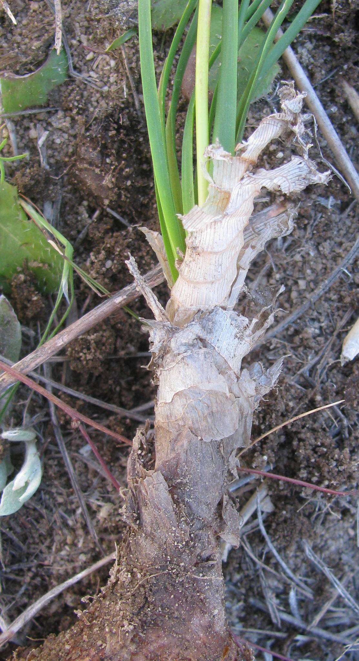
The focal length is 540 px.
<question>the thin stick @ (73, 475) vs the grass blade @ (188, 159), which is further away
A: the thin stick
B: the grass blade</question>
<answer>A</answer>
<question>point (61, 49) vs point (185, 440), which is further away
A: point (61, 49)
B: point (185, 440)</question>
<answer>A</answer>
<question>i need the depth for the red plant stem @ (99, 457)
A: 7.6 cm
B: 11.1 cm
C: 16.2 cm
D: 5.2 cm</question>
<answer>B</answer>
